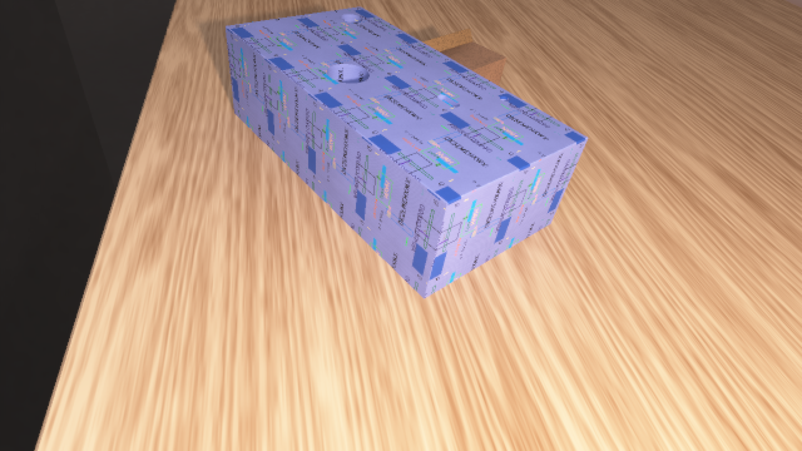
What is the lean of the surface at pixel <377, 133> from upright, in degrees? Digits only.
90
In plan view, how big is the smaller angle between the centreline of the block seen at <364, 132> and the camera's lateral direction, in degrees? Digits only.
50
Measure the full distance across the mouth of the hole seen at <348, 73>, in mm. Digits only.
26
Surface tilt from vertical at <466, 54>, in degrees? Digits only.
90
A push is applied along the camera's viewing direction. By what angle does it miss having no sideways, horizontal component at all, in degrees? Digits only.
49
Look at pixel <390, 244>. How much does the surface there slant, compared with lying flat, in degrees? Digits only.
90
